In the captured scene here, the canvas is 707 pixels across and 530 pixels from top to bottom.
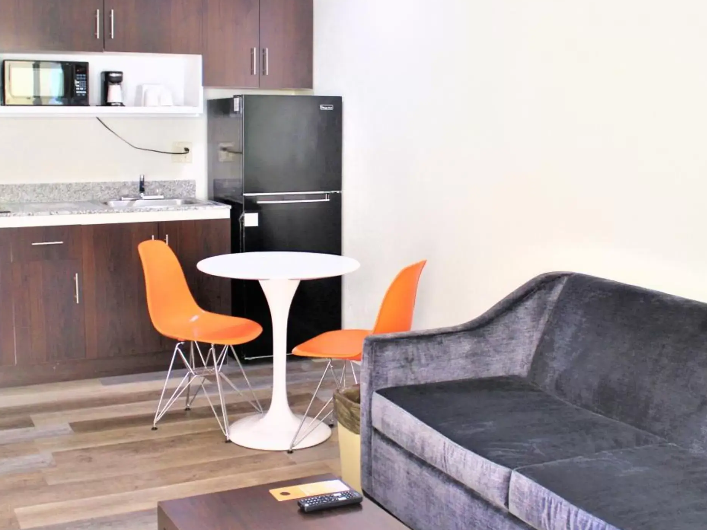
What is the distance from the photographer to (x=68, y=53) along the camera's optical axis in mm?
5823

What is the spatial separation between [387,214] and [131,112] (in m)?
1.75

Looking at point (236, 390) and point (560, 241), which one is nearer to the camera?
point (560, 241)

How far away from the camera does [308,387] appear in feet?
18.0

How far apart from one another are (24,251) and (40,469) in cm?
160

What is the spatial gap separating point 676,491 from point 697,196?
3.87ft

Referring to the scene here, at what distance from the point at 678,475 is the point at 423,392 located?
3.56ft

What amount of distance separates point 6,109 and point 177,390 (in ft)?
6.40

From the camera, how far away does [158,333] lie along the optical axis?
574 cm

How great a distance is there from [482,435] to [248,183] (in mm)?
2967

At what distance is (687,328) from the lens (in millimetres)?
3180

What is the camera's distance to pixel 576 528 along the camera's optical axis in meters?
2.56

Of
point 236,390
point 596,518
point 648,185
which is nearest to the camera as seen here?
point 596,518

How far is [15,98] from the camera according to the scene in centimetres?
558

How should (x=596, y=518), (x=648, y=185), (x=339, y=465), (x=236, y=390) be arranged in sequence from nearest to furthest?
1. (x=596, y=518)
2. (x=648, y=185)
3. (x=339, y=465)
4. (x=236, y=390)

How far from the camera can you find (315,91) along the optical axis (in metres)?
6.29

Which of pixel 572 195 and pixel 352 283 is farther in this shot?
pixel 352 283

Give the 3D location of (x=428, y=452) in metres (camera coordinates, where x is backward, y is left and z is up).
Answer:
(-3.25, -0.26, -0.64)

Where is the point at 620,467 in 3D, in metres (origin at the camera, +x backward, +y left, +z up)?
(-2.84, -0.80, -0.60)

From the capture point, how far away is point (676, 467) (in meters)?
2.86

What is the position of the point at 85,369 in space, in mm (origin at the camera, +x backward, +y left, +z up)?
(-5646, 1569, -613)

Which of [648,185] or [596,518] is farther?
[648,185]

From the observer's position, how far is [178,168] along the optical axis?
20.8 feet
